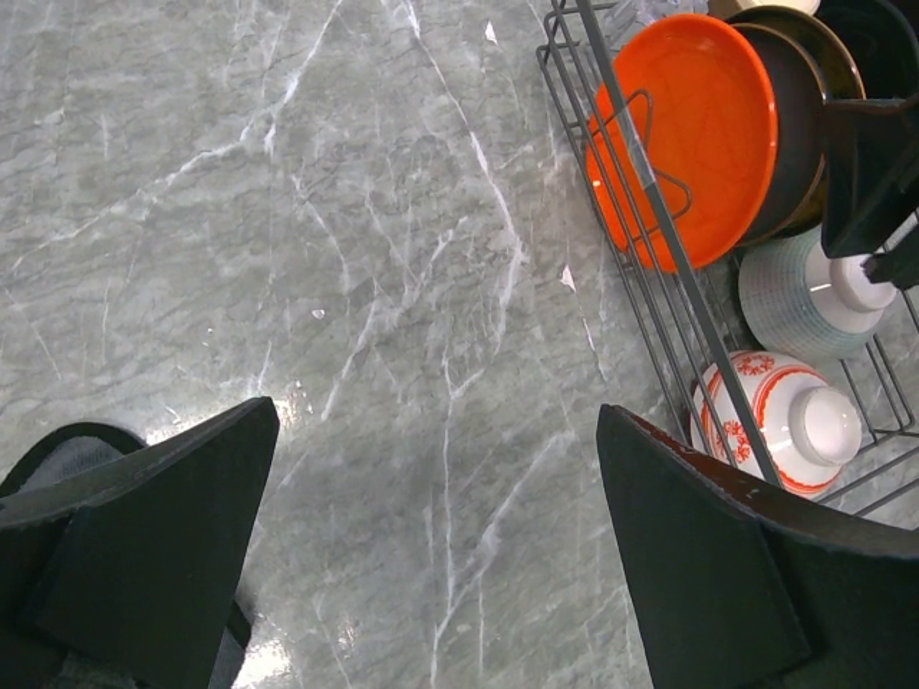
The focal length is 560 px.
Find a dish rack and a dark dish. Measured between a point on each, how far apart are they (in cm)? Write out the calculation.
Dish rack: at (704, 319), depth ≈ 29.8 cm
Dark dish: at (796, 78), depth ≈ 31.8 cm
Offset across the image ≈ 15.2 cm
Depth offset = 31.8 − 29.8 = 2.0 cm
Straight-line distance = √(offset across the image² + depth offset²) = √(15.2² + 2.0²) = 15.3 cm
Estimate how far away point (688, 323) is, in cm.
42.8
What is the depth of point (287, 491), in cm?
33.2
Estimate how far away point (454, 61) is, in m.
0.411
